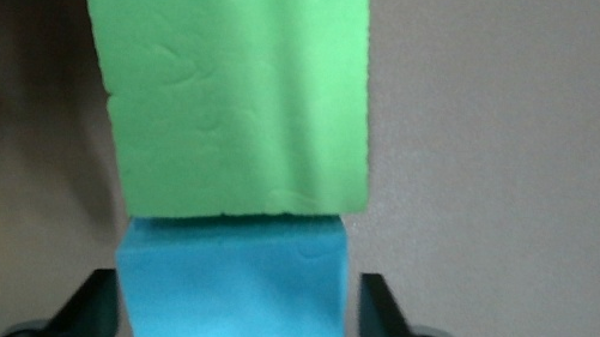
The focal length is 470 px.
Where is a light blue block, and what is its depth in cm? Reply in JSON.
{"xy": [231, 314], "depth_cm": 12.0}
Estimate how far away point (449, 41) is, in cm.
16.1
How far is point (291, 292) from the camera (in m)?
0.119
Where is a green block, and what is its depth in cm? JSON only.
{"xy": [242, 85], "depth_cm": 10.2}
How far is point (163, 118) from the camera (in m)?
0.104
